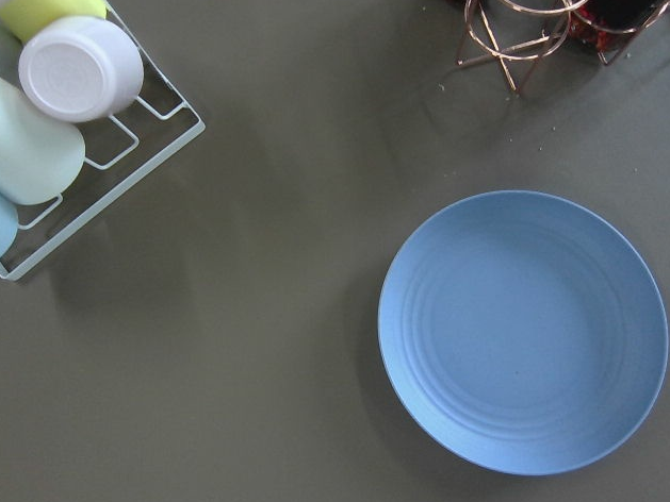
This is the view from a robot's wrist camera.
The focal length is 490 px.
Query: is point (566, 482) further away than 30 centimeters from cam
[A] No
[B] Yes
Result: [B]
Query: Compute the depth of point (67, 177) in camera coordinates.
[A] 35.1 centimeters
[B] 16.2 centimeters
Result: [A]
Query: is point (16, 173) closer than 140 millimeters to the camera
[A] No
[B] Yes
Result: [A]
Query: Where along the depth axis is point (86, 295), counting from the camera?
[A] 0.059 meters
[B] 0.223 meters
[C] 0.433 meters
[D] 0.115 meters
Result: [C]
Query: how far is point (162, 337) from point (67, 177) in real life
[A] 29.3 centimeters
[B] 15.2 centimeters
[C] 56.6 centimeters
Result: [B]
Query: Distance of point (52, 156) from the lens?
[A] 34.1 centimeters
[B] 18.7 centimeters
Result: [A]
